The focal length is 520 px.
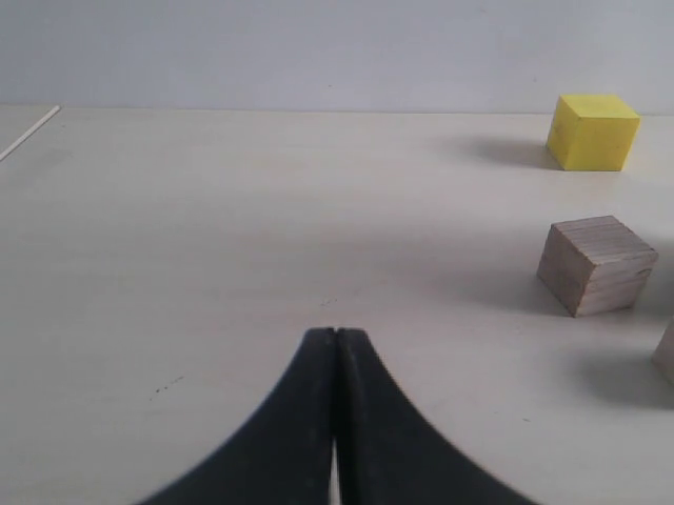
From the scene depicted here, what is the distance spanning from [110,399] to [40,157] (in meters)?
0.355

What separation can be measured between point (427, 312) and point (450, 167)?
223 millimetres

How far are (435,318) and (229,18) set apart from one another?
0.429 metres

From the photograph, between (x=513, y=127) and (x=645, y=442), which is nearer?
(x=645, y=442)

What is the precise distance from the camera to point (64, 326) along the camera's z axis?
36.1 cm

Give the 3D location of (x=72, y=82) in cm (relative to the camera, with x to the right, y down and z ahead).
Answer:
(-32.6, -18.2, 65.0)

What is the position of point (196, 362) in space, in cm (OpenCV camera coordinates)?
(-8.9, 8.6, 33.6)

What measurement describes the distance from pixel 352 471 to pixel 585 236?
0.338m

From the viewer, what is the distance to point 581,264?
0.352m

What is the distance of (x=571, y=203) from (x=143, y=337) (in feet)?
1.278

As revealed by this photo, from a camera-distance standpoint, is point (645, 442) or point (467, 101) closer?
point (645, 442)

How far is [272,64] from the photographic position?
631mm

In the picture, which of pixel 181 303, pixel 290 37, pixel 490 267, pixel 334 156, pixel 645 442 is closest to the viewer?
pixel 645 442

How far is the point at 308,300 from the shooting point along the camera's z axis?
1.254 feet

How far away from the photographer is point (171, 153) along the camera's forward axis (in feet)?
1.875

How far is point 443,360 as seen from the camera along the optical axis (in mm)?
338

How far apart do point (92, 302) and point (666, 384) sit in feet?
1.272

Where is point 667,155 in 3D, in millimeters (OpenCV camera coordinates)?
(361, -80, 569)

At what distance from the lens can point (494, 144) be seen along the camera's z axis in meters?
0.591

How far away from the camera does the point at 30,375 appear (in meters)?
0.327

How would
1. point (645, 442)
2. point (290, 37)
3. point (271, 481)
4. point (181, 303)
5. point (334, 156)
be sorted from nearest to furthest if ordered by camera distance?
point (271, 481) → point (645, 442) → point (181, 303) → point (334, 156) → point (290, 37)

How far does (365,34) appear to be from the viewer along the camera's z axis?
606 millimetres
